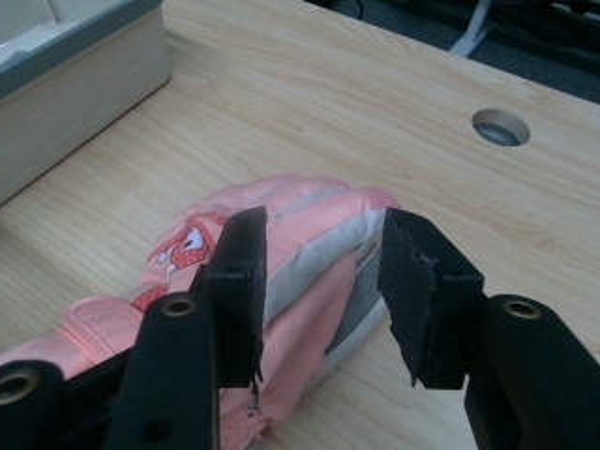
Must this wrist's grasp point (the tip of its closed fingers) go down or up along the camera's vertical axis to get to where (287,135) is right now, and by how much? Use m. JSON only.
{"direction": "up", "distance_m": 0.081}

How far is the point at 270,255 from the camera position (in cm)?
16.6

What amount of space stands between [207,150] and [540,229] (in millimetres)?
259

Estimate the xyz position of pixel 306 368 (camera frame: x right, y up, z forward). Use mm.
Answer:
(3, -65, 184)

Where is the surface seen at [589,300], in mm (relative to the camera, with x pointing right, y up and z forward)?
(187, -49, 268)

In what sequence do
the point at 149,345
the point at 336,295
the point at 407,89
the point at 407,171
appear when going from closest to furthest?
the point at 149,345 → the point at 336,295 → the point at 407,171 → the point at 407,89

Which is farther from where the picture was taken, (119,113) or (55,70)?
(119,113)

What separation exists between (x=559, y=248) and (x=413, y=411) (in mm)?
163

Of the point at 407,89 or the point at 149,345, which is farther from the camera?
the point at 407,89

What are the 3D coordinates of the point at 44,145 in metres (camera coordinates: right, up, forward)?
(-0.186, 0.058, 0.287)

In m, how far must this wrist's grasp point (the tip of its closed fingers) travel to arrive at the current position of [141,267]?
0.186

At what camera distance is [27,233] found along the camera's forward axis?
272 millimetres

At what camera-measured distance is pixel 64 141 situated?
30.2cm

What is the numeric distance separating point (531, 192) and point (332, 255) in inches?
8.76

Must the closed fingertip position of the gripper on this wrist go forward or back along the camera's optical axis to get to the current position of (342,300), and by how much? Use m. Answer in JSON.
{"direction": "forward", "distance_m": 0.079}

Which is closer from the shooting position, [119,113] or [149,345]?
[149,345]

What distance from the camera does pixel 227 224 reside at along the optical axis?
9.6cm

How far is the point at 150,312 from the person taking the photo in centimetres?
6.7

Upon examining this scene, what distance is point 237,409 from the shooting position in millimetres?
165

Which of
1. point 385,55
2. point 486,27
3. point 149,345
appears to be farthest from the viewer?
point 486,27

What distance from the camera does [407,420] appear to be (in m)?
0.219

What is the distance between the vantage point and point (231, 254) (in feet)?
0.263

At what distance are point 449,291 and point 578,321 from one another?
241 mm

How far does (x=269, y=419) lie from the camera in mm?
181

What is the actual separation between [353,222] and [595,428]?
0.446ft

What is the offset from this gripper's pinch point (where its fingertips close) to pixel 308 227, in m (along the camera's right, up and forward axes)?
(-0.001, 0.005, 0.063)
